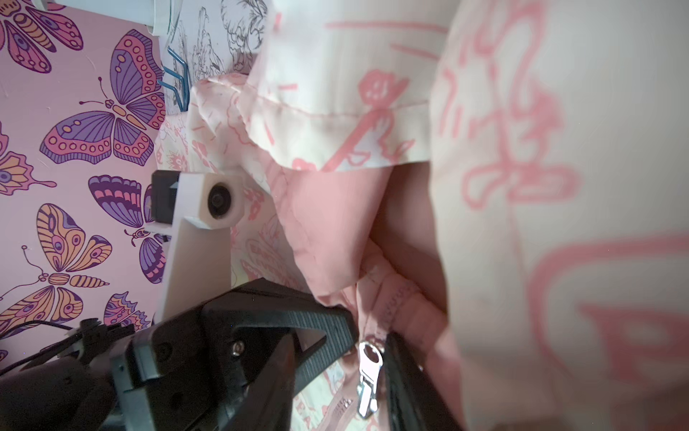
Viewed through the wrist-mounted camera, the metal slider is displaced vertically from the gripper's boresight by 17 mm down.
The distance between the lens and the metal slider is 112 mm.
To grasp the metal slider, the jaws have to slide right.
